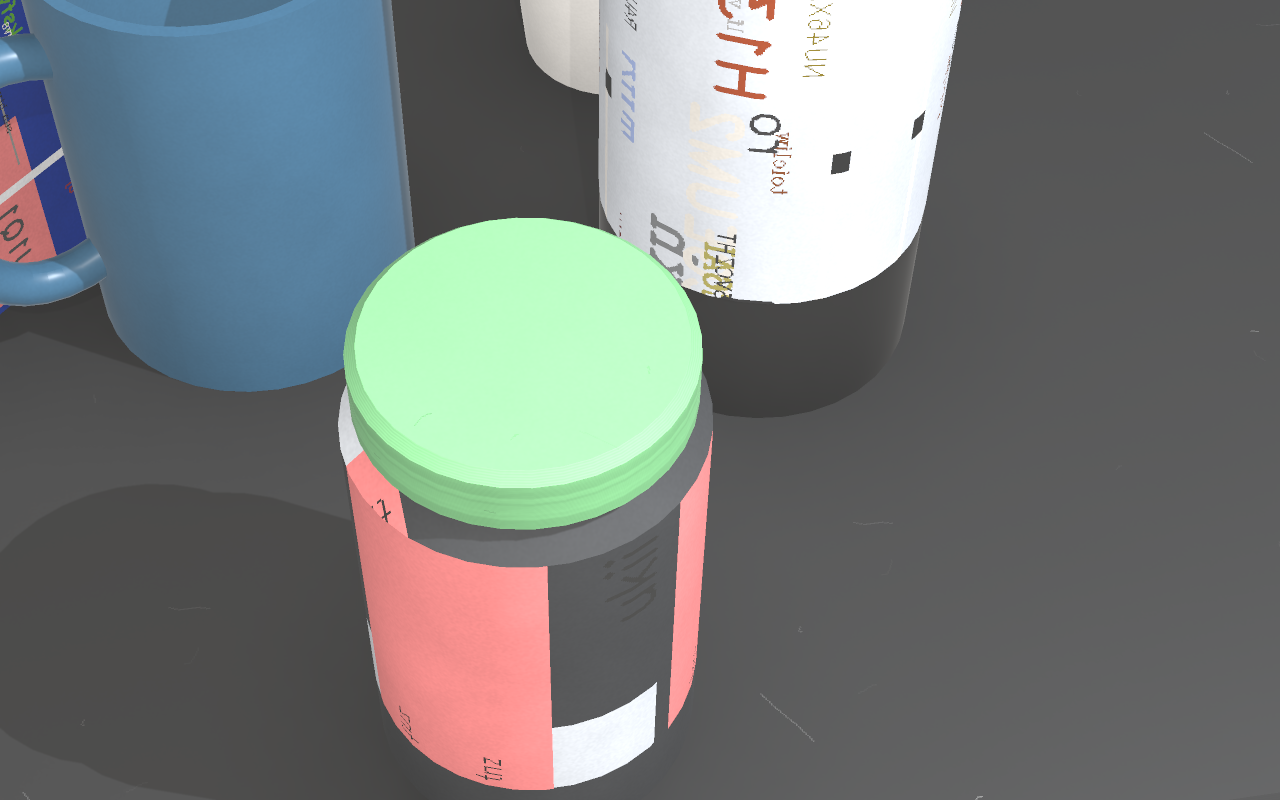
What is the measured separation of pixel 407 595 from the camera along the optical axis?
0.347 meters

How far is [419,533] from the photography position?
33.2 cm

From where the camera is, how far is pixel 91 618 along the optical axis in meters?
0.438

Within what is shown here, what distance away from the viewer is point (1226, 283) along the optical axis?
508 mm

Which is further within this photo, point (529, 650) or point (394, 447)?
point (529, 650)

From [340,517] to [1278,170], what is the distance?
10.39 inches

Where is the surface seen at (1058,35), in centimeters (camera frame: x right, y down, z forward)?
(11.8, -10.2, 56.8)

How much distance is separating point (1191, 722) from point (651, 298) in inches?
6.57

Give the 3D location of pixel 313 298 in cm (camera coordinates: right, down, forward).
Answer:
(-7.5, -2.3, 46.2)

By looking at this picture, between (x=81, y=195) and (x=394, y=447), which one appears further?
(x=81, y=195)

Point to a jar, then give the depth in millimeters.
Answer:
(529, 509), 321 millimeters

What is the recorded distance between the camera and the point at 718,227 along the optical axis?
1.413 feet

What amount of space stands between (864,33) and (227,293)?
0.157 meters

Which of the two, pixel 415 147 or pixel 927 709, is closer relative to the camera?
pixel 927 709

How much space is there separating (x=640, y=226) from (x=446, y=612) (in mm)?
131

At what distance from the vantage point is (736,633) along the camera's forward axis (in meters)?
0.439

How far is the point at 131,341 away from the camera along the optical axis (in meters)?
0.483

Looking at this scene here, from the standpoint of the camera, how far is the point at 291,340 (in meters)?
0.469
